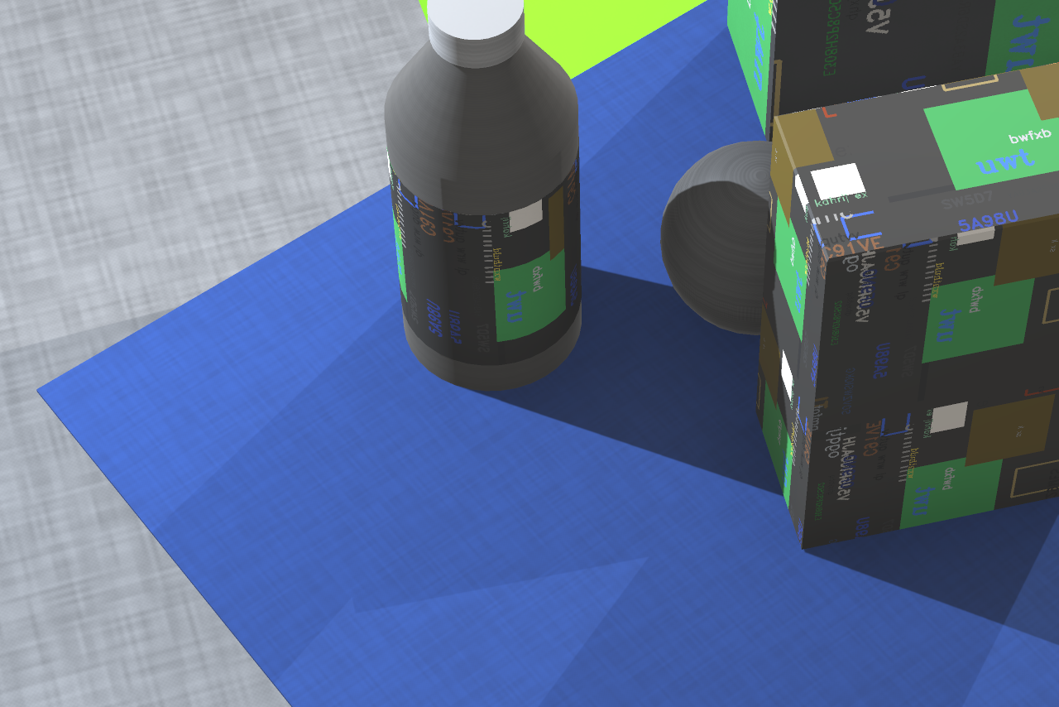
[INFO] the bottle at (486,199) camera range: 0.979 metres
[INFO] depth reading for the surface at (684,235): 1.037 metres
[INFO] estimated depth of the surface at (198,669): 1.759 metres
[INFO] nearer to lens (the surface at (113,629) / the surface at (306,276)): The surface at (306,276)
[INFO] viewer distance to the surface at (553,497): 1.036 metres
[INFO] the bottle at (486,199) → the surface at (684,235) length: 0.088 metres
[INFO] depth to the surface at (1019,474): 1.014 metres
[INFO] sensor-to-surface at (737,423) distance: 1.052 metres
